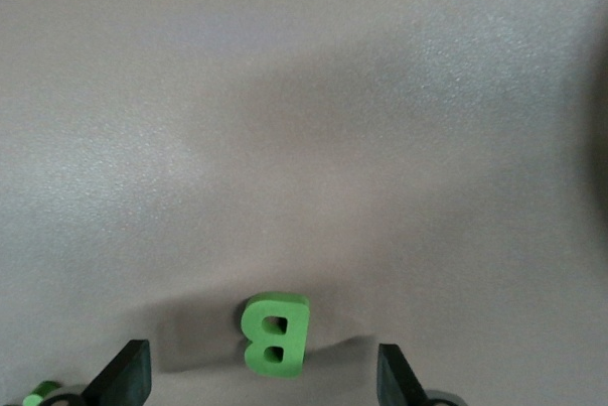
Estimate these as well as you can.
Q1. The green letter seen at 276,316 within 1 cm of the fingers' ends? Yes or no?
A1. No

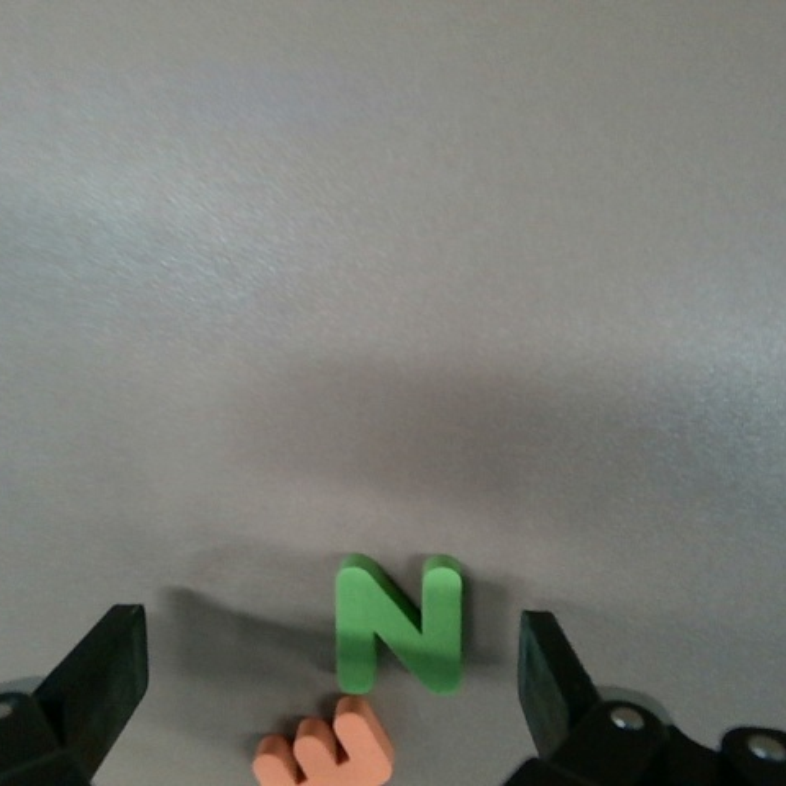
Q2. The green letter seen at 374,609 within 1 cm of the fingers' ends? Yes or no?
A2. No

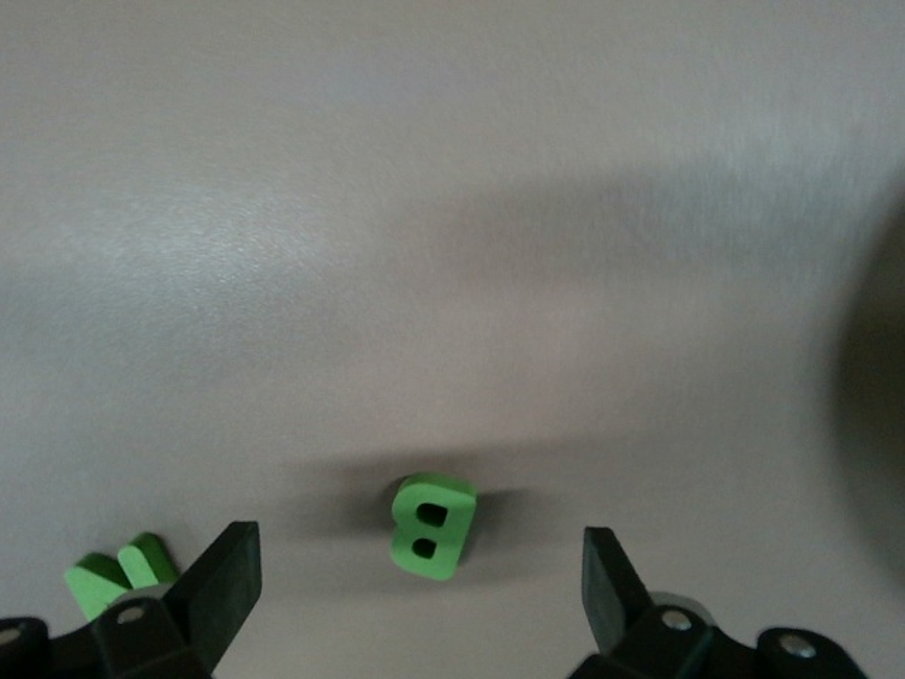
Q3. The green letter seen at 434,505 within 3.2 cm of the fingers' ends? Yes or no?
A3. Yes

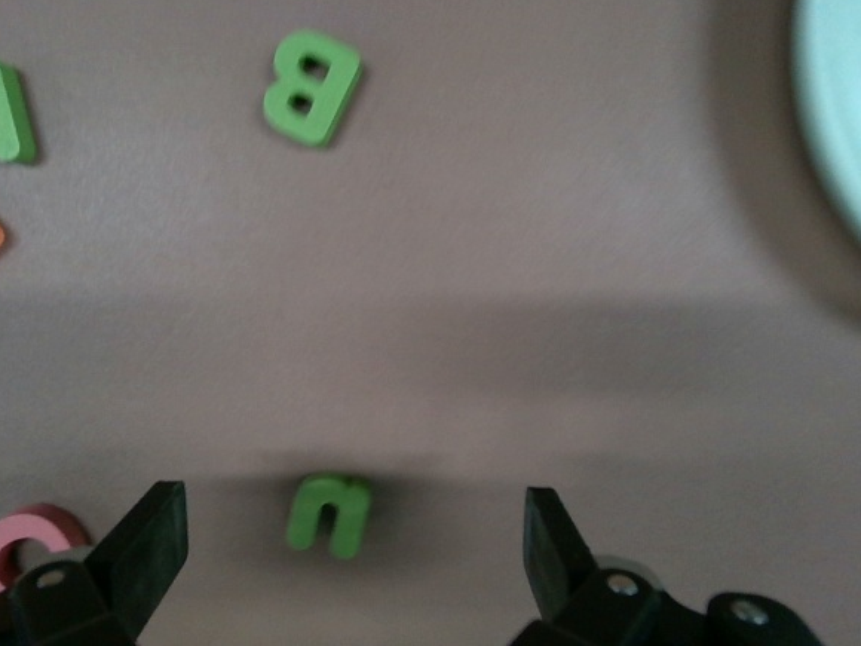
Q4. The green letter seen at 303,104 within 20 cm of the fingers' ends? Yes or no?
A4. Yes

